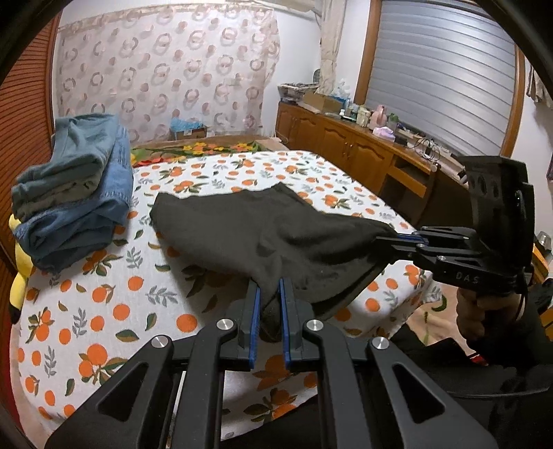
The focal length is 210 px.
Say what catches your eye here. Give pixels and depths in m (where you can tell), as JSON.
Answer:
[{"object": "wooden cabinet", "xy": [356, 152], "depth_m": 1.396}, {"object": "orange-print bed cover", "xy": [104, 311], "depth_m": 0.160}, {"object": "yellow plush toy", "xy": [17, 276]}]

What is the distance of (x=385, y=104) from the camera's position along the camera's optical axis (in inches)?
57.55

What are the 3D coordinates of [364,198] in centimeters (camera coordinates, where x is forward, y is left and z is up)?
(41.6, -19.6, 7.2)

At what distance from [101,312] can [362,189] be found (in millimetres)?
514

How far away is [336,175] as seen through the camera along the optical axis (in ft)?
1.564

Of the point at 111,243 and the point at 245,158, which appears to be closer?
the point at 111,243

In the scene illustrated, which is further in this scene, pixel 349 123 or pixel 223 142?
pixel 349 123

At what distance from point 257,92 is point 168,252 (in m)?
2.132

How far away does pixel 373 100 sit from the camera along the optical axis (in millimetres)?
1543

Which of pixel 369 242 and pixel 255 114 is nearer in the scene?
pixel 369 242

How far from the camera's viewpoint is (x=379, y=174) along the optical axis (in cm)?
128.5

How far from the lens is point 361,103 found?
1.640 m

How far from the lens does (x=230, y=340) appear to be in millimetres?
72

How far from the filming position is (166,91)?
144.1 cm

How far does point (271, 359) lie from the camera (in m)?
0.161

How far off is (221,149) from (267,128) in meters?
1.183

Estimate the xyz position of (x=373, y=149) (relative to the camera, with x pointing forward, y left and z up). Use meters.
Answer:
(1.272, -0.702, 0.573)

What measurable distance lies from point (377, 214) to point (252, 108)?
6.597 ft
